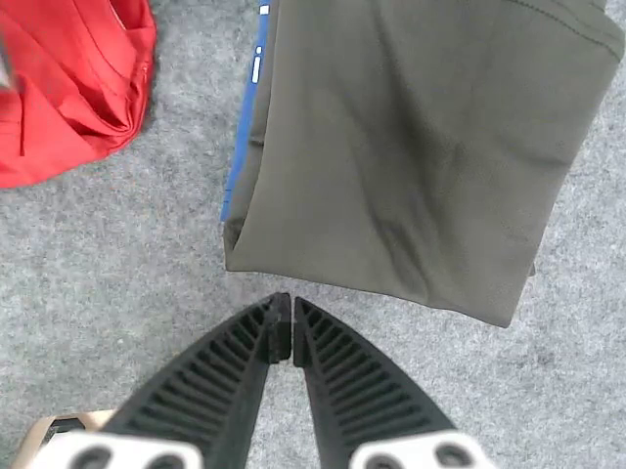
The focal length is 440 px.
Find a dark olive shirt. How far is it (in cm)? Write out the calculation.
Location: (422, 148)
Edges: (253, 101), (570, 167)
Apparent size = sqrt((570 - 253)^2 + (167 - 101)^2) = 324 px
True size ≈ 14.5 cm
Depth = focal length * true size / apparent size = 440 * 14.5 / 324 = 19.7 cm
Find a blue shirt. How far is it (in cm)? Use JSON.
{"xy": [243, 156], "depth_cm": 22.7}
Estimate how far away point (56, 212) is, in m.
0.24
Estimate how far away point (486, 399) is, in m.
0.31
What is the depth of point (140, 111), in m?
0.24
